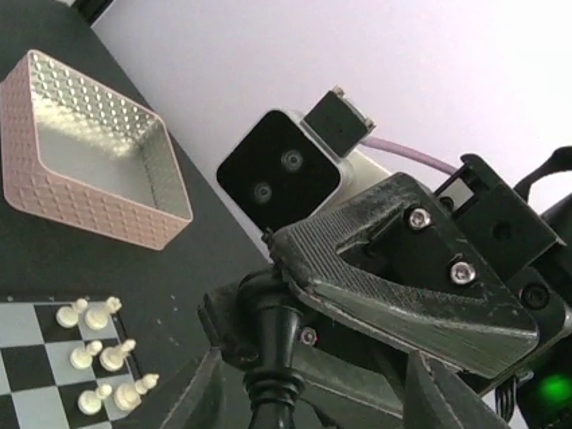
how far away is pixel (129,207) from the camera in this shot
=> About 0.499m.
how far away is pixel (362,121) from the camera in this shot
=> About 0.203m.
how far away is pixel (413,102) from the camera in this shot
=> About 0.684m.
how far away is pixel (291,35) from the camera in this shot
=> About 0.729m.
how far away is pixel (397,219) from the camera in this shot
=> About 0.157m.
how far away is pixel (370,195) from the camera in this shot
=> About 0.148m.
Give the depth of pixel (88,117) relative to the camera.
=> About 0.607m.
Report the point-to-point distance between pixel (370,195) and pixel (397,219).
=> About 0.015m.
